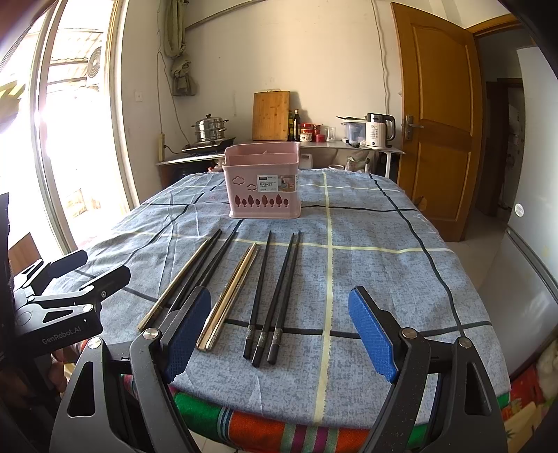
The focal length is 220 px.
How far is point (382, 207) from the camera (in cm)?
43.9
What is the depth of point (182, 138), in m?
1.731
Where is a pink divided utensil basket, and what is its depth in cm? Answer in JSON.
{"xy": [260, 172], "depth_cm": 38.5}
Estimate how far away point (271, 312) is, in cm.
22.1
